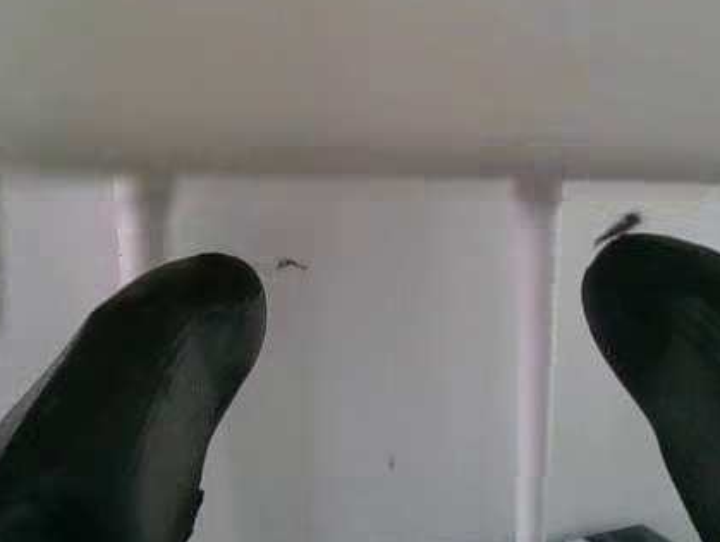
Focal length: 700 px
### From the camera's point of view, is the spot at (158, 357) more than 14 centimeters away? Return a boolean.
false

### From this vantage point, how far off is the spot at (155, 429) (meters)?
approximately 0.066 meters

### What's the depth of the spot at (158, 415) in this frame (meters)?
approximately 0.067 meters

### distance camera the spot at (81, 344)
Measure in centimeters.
approximately 6.5 centimeters

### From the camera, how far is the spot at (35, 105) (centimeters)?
approximately 8.9 centimeters

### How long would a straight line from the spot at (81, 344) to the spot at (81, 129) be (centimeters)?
approximately 3.8 centimeters

